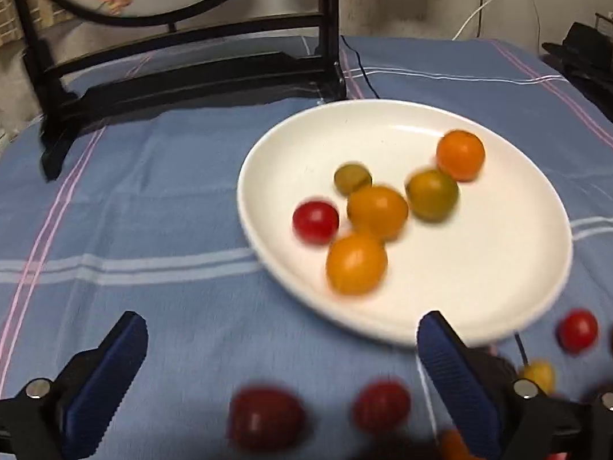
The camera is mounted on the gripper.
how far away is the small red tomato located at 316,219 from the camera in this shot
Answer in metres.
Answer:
Roughly 0.222 metres
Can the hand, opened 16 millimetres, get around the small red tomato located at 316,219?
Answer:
No
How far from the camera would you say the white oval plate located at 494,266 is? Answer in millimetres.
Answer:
Roughly 216 millimetres
